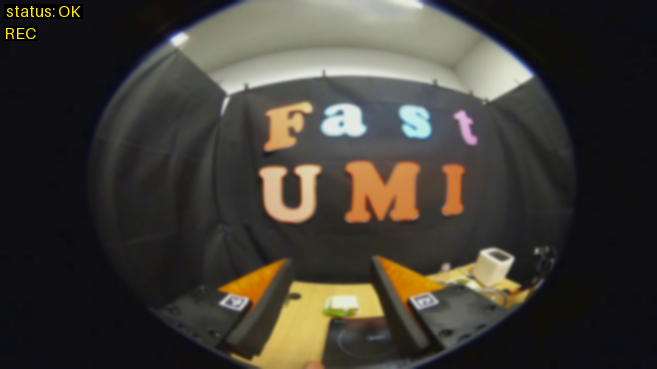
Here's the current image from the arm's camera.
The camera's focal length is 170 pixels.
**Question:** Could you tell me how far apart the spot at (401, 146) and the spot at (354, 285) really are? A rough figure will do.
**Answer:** 0.77 metres.

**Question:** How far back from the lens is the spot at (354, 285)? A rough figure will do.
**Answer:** 0.63 metres.

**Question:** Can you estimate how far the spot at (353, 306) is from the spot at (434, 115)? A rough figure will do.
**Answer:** 1.07 metres.

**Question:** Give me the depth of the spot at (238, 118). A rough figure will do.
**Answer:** 0.75 metres.

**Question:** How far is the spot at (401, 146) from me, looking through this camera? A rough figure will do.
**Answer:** 0.69 metres.

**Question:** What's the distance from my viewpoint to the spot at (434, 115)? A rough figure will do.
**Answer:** 0.68 metres.

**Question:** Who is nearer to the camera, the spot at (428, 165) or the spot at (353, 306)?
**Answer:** The spot at (353, 306).

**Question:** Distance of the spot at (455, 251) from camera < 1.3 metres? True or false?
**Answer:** True.

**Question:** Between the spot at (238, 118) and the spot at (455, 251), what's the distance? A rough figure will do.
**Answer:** 1.48 metres.

